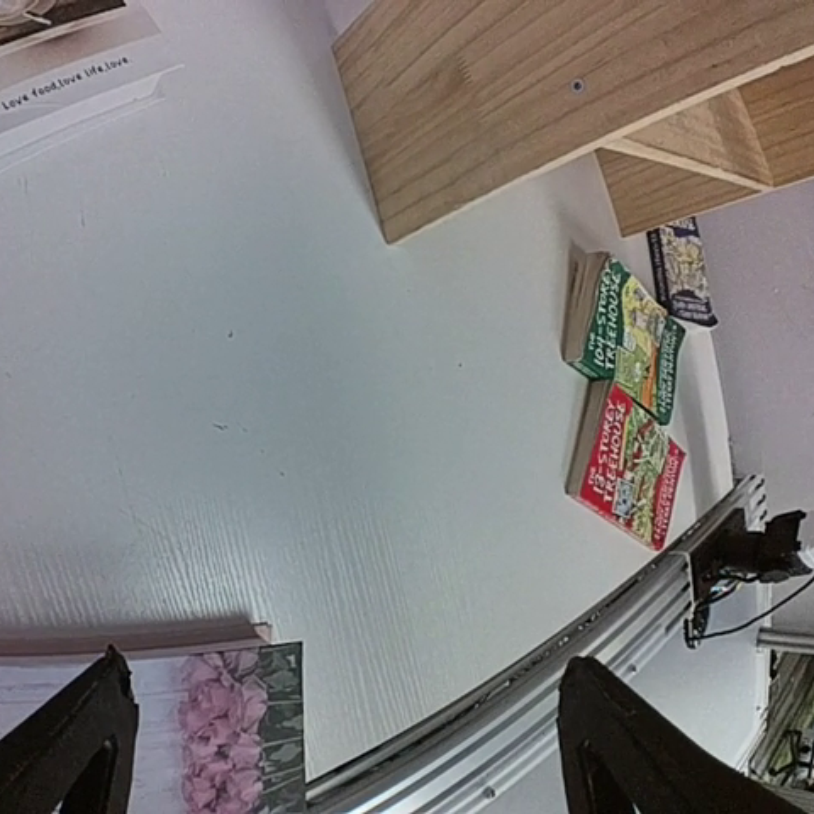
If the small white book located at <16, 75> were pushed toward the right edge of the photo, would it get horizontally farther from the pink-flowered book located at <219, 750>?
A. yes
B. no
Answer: B
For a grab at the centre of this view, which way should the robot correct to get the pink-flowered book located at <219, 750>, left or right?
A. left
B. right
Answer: A
